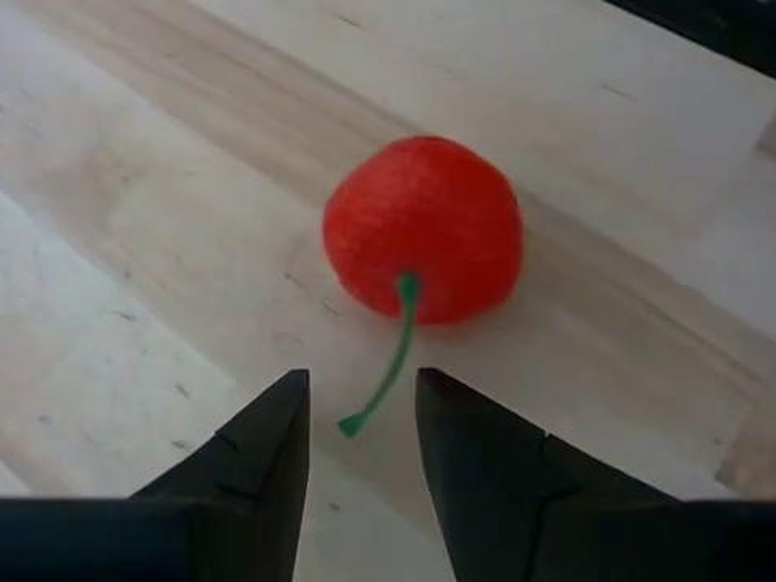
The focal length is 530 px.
3 in wide hole, the red cherry pass or not
Answer: Yes
